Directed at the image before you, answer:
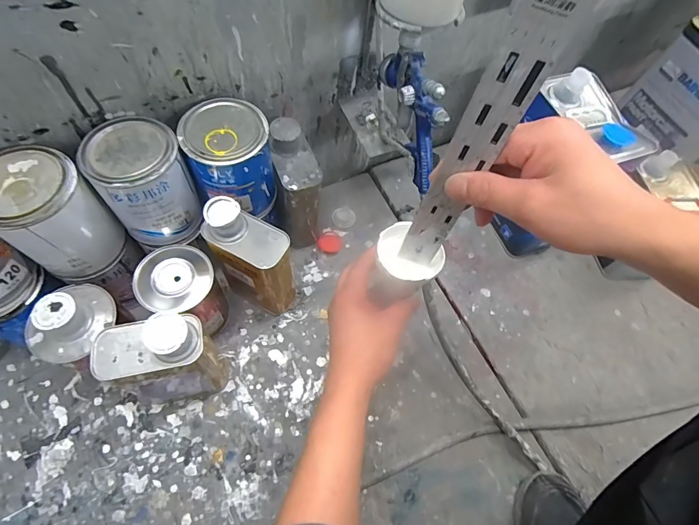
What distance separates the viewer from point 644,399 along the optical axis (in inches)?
25.12

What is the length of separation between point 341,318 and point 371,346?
39 mm

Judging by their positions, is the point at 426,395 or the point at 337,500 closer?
the point at 337,500

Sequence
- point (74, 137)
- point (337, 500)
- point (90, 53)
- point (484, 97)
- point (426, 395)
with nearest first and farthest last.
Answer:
point (484, 97)
point (337, 500)
point (90, 53)
point (74, 137)
point (426, 395)

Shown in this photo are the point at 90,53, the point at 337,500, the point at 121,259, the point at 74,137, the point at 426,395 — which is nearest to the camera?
the point at 337,500

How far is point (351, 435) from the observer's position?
1.034ft

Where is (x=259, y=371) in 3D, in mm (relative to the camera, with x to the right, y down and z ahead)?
(-142, 172, 609)

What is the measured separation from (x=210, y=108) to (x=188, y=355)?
30.7 centimetres

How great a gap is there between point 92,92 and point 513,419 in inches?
28.85

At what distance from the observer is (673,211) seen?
22.2 cm

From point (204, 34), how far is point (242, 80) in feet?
0.25

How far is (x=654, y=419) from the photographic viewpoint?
62.6 centimetres

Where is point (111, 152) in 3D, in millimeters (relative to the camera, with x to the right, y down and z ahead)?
(-278, -129, 450)

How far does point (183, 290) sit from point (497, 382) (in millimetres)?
508

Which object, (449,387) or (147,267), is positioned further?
(449,387)

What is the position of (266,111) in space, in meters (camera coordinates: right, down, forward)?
(-0.122, -0.222, 0.566)

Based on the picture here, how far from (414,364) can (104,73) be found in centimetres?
57.2

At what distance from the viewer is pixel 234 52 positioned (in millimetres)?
474

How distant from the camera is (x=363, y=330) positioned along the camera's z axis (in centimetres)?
36.1

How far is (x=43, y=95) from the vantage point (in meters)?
0.42

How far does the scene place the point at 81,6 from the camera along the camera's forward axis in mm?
369

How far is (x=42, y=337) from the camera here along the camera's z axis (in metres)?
0.46
